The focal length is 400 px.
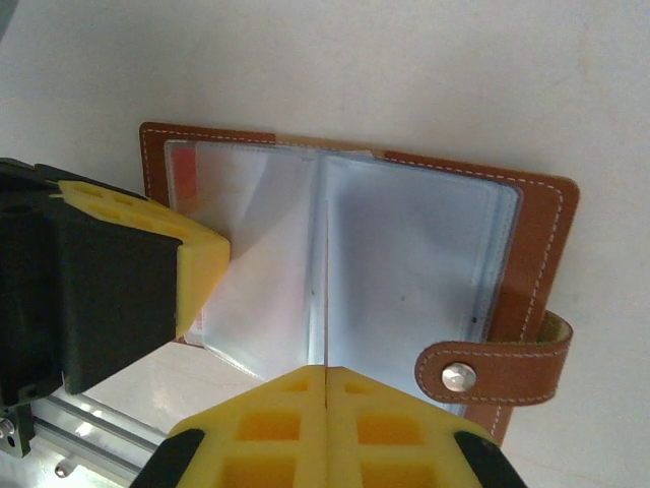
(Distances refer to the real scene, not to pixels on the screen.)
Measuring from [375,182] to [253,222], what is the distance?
0.166 feet

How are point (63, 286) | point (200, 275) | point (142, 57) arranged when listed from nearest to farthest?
1. point (63, 286)
2. point (200, 275)
3. point (142, 57)

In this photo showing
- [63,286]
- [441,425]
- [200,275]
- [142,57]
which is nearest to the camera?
[441,425]

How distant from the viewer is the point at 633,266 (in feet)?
0.419

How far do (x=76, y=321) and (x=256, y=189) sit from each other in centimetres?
7.3

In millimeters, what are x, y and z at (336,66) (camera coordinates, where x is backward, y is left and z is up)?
(-135, -5, 60)

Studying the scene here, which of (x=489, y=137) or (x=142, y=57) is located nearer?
(x=489, y=137)

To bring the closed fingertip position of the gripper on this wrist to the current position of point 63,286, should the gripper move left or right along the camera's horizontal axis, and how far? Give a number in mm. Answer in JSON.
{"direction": "left", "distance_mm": 73}

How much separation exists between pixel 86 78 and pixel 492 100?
0.161 m

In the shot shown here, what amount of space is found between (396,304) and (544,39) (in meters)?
0.096

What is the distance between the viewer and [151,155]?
0.527 feet

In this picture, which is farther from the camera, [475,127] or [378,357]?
[378,357]

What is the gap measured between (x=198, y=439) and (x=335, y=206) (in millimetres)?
97

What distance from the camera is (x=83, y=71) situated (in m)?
0.167

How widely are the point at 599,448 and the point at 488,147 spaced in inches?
4.96

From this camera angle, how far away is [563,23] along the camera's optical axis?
0.112 meters

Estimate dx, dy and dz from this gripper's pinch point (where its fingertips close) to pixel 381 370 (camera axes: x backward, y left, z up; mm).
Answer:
(-67, -22, -17)

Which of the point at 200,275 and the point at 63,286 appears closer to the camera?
the point at 63,286

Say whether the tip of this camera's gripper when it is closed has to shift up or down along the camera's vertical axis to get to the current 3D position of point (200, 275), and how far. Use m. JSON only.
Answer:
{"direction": "up", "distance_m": 0.023}

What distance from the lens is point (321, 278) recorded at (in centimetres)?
15.6

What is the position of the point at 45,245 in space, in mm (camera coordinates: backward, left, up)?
(-106, 74, 0)

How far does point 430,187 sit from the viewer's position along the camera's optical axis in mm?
132

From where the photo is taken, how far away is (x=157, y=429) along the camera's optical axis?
0.796ft

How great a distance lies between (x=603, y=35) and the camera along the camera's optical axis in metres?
0.110

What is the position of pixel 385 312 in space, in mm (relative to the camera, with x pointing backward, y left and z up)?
(-152, -24, -26)

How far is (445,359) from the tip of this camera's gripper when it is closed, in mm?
41

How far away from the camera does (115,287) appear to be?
0.380 ft
